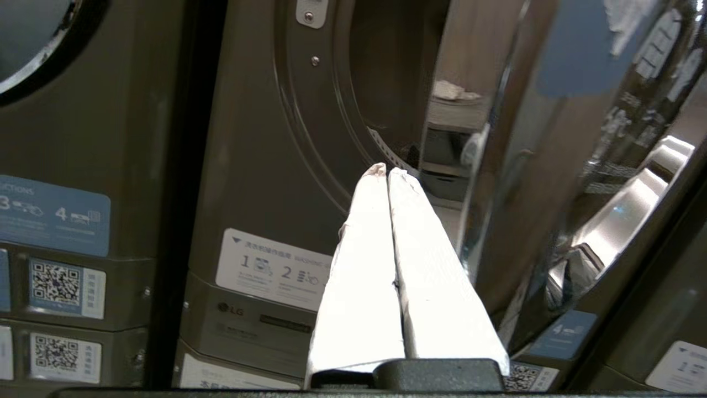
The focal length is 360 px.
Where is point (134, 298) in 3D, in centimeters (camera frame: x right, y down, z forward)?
(-33.3, 14.5, 54.7)

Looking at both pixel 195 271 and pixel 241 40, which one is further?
pixel 195 271

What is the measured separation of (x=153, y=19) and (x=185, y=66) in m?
0.059

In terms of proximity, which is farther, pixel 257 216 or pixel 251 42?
pixel 257 216

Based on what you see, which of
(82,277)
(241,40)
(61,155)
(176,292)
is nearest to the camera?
(241,40)

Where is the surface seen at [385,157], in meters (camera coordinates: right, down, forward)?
(0.041, -0.060, 0.490)

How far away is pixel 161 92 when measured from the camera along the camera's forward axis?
44.5cm

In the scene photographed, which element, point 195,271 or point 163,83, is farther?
point 195,271

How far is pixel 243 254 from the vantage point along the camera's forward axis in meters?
0.497

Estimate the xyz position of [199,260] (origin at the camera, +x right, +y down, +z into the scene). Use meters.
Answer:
(-0.220, 0.081, 0.514)

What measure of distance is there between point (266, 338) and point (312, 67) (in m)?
0.391

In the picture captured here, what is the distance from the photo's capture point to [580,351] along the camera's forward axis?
1.962 feet

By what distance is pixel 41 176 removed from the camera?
45.4cm

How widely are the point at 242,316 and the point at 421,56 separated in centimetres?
43.6

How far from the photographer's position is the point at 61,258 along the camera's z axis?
499 millimetres

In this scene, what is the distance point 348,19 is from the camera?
0.417 m

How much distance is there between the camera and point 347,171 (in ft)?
1.561

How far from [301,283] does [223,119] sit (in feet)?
0.792

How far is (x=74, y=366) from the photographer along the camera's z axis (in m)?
0.572

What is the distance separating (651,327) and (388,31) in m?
0.610

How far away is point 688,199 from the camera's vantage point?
1.772ft

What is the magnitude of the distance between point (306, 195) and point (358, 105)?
131mm

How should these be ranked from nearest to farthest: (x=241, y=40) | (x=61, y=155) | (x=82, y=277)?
(x=241, y=40) < (x=61, y=155) < (x=82, y=277)
